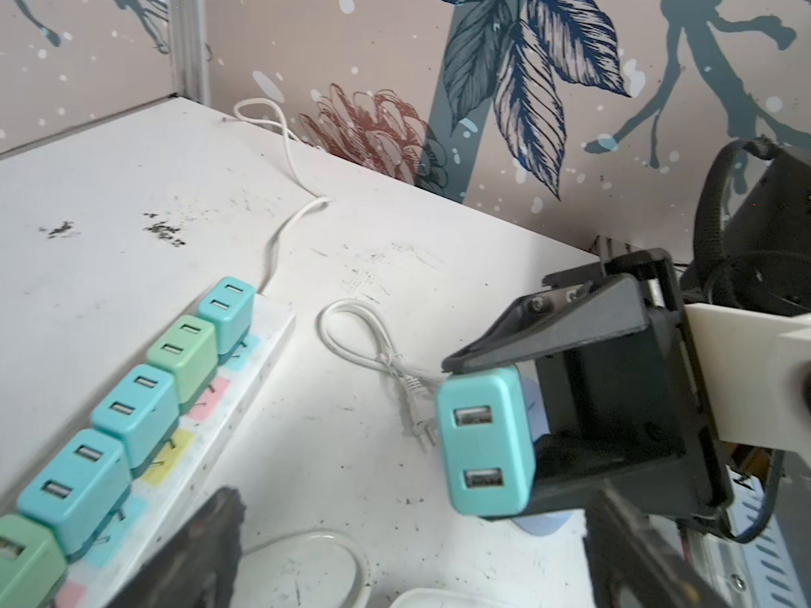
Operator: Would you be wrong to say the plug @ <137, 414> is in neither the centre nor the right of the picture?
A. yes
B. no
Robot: B
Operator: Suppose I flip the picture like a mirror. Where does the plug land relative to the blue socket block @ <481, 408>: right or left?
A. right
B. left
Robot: A
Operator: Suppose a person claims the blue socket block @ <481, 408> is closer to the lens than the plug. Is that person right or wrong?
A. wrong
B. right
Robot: B
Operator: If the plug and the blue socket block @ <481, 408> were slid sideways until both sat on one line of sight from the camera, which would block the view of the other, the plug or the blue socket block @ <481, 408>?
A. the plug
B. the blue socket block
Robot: B
